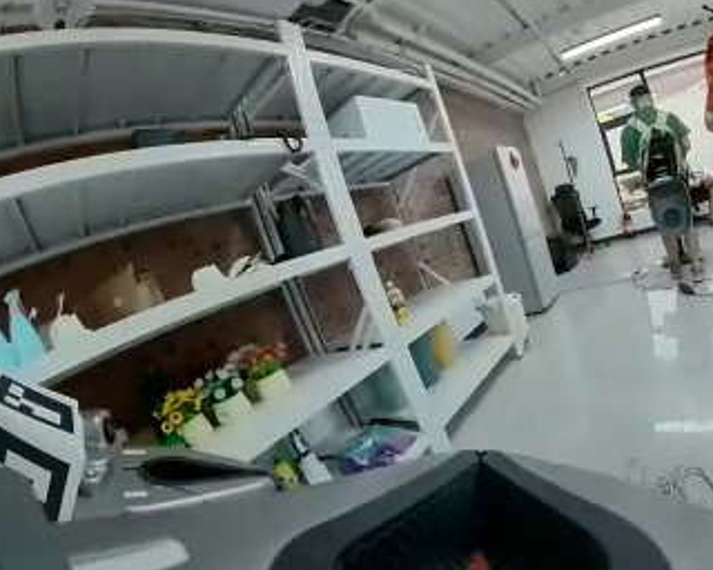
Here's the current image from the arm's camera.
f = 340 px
From this vantage point, how far off is the spot at [206, 250] in m? Round it. Reply in plain English.
About 1.6 m.
Calculate the distance from the spot at [486, 47] to the spot at [513, 203]. [m] Round it. Reply in plain English.
Estimated: 2.1 m.
If I'm looking through this camera, how far away is the spot at [486, 47] in m? Round it. Reply in plain English.
About 3.2 m.
depth of the spot at [497, 424]
[m] Round it. Reply in plain English.
Roughly 1.4 m.
For this photo, is the spot at [513, 203] or the spot at [464, 143] closer to the camera? Reply in plain English.
That would be the spot at [513, 203].
From where this photo was taken, how far away is the spot at [580, 326] in m? Round it. Reply in plain English.
1.9 m.
quick q: the spot at [408, 272] under 4 m from the cam? Reply YES or NO.
YES
